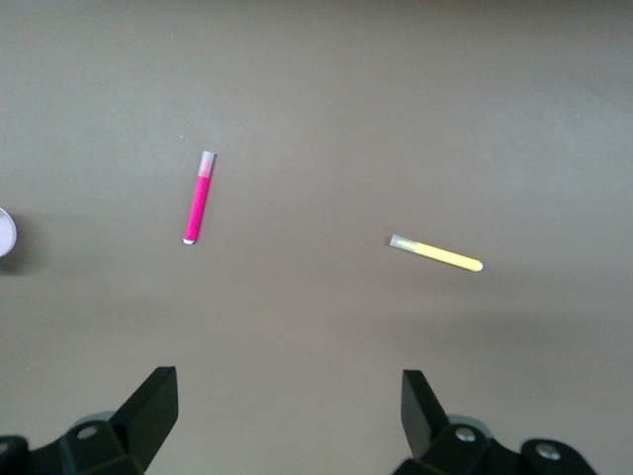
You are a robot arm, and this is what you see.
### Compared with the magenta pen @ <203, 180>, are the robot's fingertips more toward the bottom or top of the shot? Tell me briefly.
The robot's fingertips are closer to the bottom edge than the magenta pen @ <203, 180>.

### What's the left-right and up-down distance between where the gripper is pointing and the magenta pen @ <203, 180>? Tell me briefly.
Shift 148 millimetres to the left and 98 millimetres up.

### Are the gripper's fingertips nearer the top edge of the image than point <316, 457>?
Yes.

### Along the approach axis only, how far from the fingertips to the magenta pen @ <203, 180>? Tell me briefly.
387 millimetres forward.

